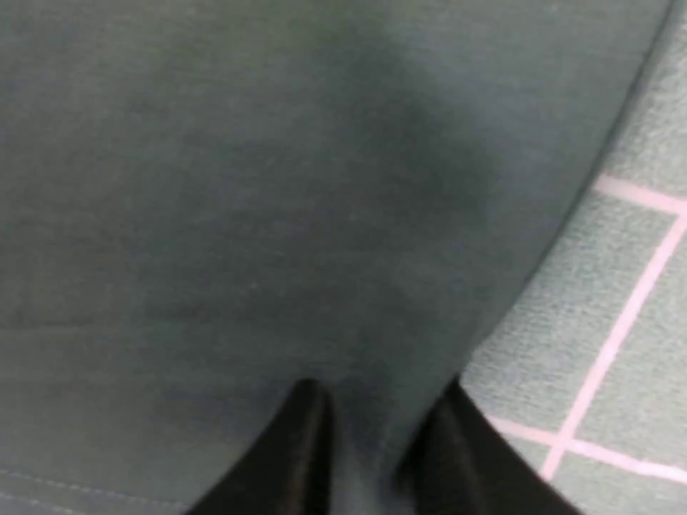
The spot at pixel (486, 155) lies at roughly 8.9 cm from the camera.
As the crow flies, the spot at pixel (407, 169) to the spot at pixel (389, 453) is 4.9 cm.
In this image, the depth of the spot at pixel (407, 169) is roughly 9.1 cm.
